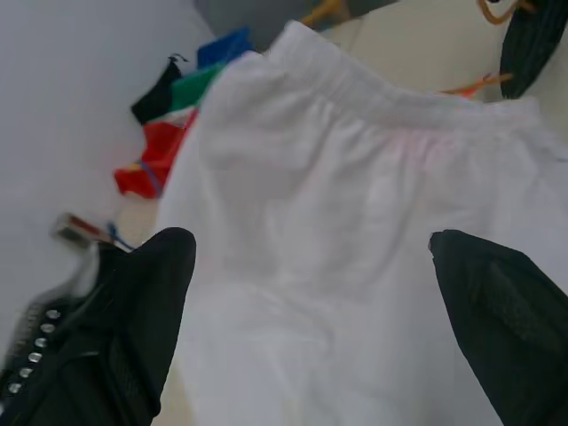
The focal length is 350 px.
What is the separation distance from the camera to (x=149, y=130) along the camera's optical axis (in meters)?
0.626

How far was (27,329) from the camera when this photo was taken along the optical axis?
40.7cm

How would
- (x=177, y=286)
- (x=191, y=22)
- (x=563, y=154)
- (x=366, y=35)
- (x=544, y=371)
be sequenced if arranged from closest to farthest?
1. (x=544, y=371)
2. (x=177, y=286)
3. (x=563, y=154)
4. (x=366, y=35)
5. (x=191, y=22)

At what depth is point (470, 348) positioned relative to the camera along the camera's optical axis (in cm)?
8.1

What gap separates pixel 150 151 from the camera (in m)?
0.640

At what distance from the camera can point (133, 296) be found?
0.217ft

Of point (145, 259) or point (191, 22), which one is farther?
point (191, 22)

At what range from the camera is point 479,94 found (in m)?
0.341

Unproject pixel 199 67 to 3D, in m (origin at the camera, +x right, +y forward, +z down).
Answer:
(-0.187, 0.775, -0.329)

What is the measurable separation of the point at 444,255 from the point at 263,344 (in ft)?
0.778

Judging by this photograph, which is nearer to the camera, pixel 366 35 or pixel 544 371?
pixel 544 371

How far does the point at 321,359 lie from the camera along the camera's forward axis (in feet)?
0.872

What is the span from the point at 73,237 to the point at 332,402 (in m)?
0.466

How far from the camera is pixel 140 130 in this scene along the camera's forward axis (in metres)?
0.680

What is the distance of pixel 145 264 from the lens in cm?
7.6

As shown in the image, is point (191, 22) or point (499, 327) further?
point (191, 22)

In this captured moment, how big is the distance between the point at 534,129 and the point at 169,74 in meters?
0.671

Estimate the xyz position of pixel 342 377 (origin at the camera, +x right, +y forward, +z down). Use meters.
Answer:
(0.043, 0.253, 0.119)

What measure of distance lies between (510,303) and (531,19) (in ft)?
1.092

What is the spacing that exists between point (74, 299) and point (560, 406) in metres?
0.497

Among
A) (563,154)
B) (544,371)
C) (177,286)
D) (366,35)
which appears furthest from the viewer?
(366,35)

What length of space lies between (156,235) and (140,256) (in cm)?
1.3

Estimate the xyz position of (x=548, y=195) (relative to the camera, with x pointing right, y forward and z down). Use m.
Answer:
(0.189, 0.246, -0.013)
